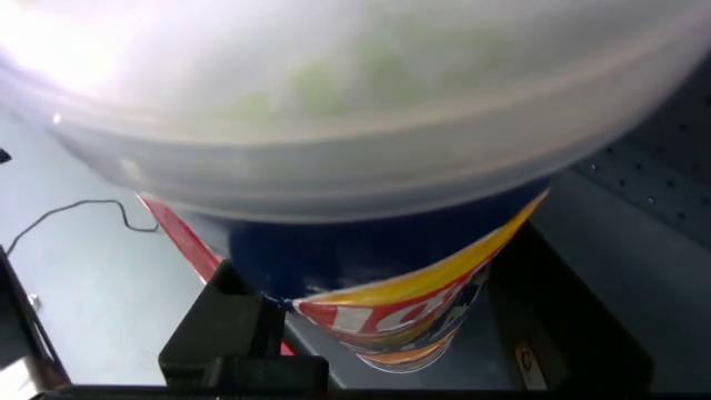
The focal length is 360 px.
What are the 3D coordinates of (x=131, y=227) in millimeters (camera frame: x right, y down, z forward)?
(-858, 99, 1408)

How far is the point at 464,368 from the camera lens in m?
0.25

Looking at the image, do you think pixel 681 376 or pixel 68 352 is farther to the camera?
pixel 68 352

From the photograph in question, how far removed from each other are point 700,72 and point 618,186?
4.46 inches

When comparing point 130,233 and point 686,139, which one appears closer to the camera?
point 686,139

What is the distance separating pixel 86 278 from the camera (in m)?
1.33

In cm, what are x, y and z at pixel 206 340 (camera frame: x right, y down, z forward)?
(-2.9, 2.8, 7.2)

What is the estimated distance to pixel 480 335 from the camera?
265mm

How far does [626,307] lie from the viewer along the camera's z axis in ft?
0.90

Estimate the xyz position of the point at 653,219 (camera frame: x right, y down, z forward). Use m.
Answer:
(0.264, 0.015, 0.316)

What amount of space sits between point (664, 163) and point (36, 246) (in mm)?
1875

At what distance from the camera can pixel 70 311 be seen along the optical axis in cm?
128.5

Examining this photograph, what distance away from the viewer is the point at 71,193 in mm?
1519

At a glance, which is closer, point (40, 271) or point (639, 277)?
point (639, 277)

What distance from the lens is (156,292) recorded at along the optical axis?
1.28 meters

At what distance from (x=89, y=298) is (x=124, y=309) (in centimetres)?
15.5

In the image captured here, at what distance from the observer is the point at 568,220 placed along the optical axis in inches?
12.46

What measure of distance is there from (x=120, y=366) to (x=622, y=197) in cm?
142.8

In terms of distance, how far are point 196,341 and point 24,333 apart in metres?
0.54

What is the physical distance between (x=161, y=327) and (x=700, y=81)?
140.6 centimetres

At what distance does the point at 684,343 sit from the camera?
26.1 cm
